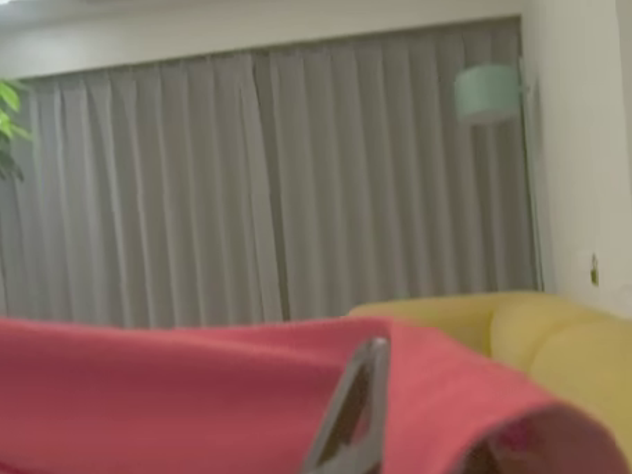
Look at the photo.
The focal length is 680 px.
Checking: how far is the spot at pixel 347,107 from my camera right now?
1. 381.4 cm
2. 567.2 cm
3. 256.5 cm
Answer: 1
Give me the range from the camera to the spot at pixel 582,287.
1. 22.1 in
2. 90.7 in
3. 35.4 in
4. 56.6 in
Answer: 2
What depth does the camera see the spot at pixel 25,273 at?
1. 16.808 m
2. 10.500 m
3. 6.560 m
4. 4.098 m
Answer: 4
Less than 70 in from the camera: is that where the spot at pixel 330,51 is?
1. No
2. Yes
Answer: 1
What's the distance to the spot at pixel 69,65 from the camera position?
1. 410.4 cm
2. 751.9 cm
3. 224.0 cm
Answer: 1
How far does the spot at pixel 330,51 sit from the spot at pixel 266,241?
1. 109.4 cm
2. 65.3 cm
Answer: 1
